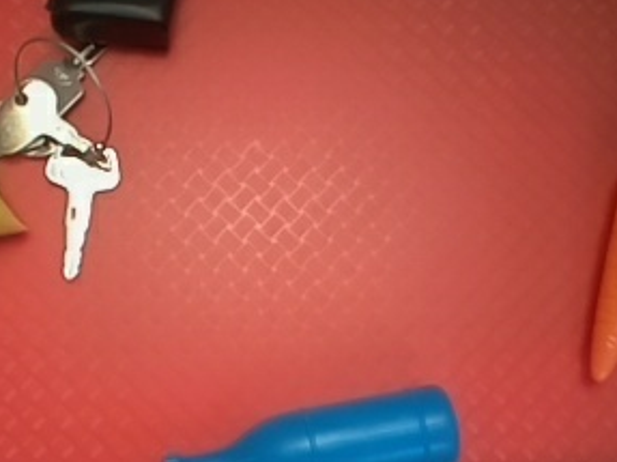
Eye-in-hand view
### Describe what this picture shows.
A red textured surface holds a bunch of metal keys on a ring near a black object, a blue bottle-shaped object at the bottom, an orange tapered object at the right edge and a bit of something yellowish at the left edge.

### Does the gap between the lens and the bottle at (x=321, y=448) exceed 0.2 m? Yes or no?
Yes.

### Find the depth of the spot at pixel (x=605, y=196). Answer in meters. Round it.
Maybe 0.33 m.

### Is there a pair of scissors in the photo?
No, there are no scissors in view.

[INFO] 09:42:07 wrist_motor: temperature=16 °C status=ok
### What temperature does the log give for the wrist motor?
The log gives a wrist motor temperature of 16 °C.

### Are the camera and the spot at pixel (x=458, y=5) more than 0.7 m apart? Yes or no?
No.

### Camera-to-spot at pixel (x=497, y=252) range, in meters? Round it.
About 0.32 m.

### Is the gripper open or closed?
I can't tell, because no gripper fingers can be clearly made out in the picture.

